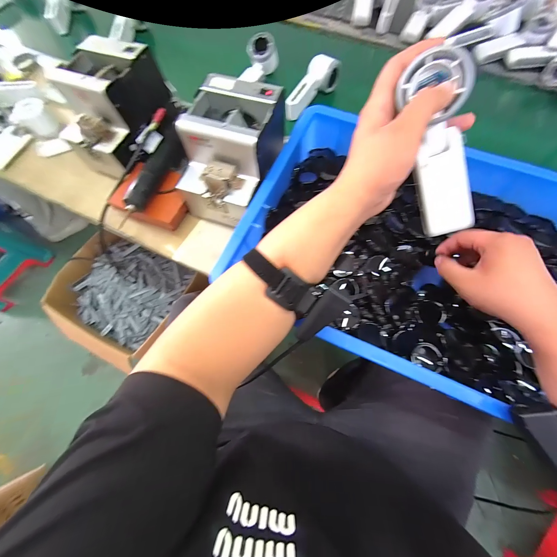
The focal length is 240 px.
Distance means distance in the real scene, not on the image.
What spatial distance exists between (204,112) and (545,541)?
1.525m

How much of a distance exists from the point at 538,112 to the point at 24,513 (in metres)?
1.066

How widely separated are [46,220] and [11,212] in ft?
0.493

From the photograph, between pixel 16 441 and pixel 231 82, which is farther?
pixel 16 441

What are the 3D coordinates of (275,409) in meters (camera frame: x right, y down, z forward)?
(-0.005, 0.238, 0.436)

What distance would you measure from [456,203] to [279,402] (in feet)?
1.370

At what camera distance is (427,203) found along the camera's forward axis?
26.1 centimetres

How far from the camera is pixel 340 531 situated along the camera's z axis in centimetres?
20.6

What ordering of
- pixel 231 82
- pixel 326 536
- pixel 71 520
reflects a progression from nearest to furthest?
1. pixel 71 520
2. pixel 326 536
3. pixel 231 82

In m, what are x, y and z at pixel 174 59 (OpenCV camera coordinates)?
(-0.315, -0.666, 0.727)

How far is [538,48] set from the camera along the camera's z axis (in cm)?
56.2

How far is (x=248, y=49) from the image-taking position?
21.85 inches

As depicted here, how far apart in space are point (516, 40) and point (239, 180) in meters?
0.785

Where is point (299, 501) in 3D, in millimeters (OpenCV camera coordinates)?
(20, 210, 226)

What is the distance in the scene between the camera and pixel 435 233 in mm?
268

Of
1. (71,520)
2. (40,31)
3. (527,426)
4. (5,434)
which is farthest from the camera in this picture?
(5,434)

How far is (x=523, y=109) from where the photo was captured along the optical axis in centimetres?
60.4

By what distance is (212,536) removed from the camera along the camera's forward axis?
18.1 cm

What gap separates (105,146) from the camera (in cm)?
41.3

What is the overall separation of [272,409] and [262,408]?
0.063 feet

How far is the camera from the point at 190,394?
0.828 feet

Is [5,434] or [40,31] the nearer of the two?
[40,31]

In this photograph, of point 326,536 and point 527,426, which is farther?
point 527,426
